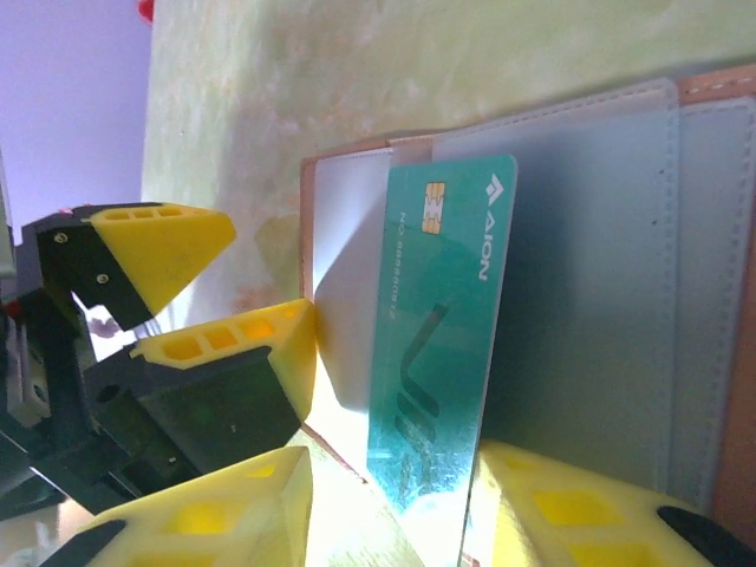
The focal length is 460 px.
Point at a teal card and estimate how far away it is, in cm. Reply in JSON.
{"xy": [447, 223], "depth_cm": 9.9}
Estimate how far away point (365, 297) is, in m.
0.152
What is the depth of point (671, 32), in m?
0.079
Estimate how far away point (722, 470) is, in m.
0.072
